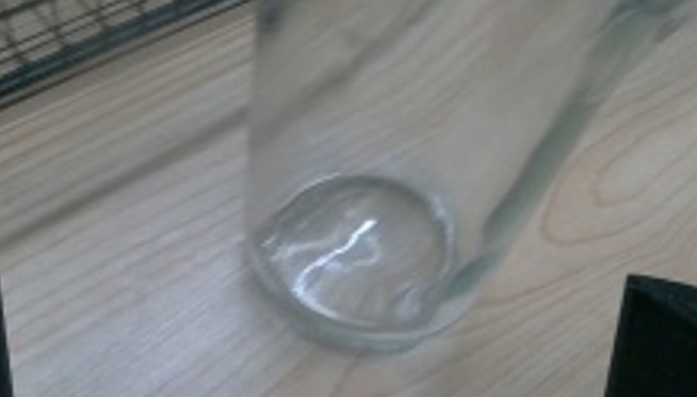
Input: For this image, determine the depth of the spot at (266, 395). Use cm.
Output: It's roughly 15.1 cm from the lens.
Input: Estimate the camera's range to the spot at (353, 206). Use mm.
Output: I'd say 187 mm.
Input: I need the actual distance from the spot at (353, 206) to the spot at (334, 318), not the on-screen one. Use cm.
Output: Approximately 3.4 cm.
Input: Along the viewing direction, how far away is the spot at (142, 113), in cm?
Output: Approximately 19.7 cm.
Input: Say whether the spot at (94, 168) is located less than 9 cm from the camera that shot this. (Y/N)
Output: N
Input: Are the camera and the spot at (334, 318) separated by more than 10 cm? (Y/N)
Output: Y
